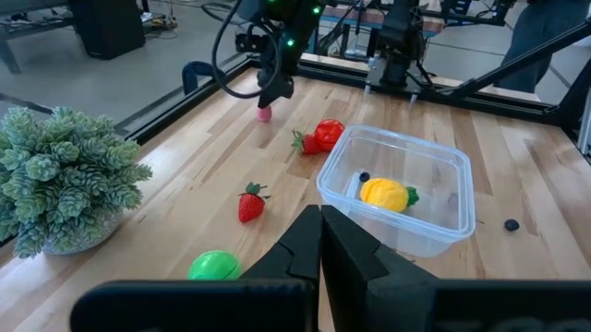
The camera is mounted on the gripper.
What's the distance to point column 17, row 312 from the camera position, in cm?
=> Roughly 26.8 centimeters
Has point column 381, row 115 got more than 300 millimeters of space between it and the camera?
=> Yep
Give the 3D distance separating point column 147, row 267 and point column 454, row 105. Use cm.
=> Roughly 67.8 centimeters
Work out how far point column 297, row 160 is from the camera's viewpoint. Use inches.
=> Roughly 18.8 inches
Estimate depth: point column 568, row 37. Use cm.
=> Roughly 52.5 centimeters
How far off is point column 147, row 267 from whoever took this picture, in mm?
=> Roughly 311 millimeters
